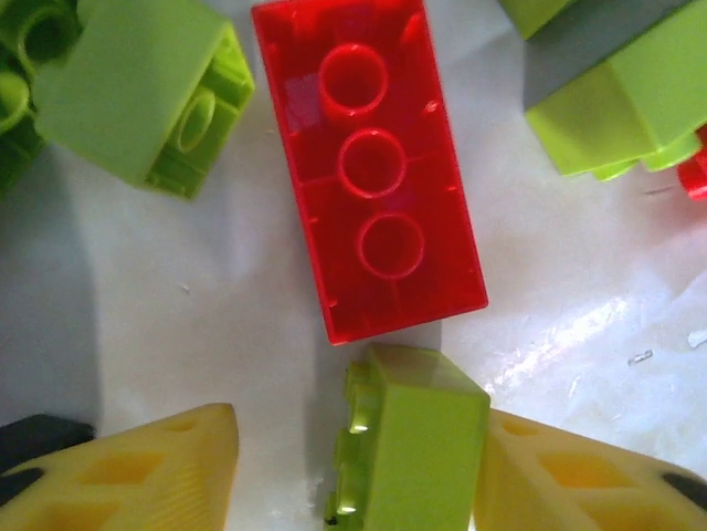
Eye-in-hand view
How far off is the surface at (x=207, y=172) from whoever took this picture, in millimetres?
~100 mm
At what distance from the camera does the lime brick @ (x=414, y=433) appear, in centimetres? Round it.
~8 cm
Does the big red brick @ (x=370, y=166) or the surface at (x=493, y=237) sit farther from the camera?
the surface at (x=493, y=237)
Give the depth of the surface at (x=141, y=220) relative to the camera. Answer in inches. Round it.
~4 in
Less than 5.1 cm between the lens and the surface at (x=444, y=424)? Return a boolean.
false
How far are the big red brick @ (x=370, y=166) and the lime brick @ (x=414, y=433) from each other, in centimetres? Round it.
~5 cm
